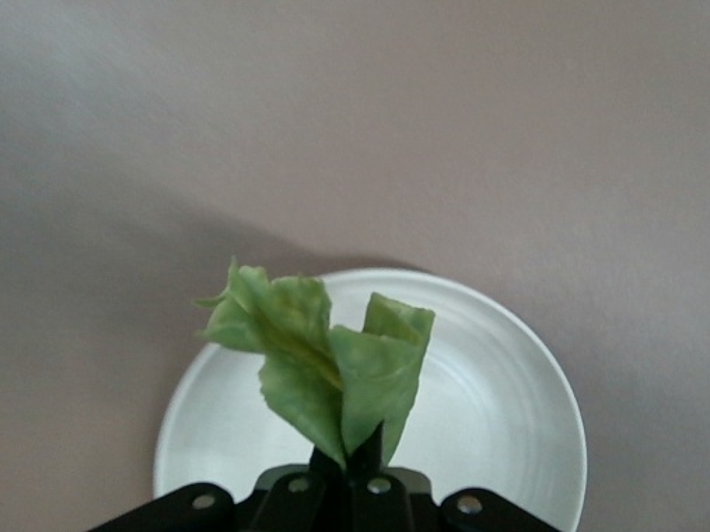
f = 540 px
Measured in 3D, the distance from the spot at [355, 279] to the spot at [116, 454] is 14.5 centimetres.
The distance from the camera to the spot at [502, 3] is 25.2 centimetres.
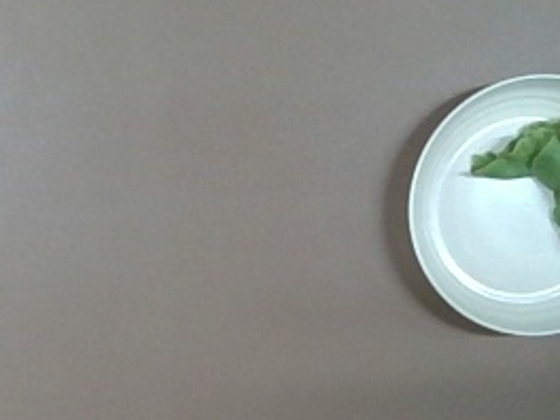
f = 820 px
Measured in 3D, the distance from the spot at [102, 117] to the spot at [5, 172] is 8.7 centimetres.
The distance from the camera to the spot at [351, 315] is 66.3 centimetres.
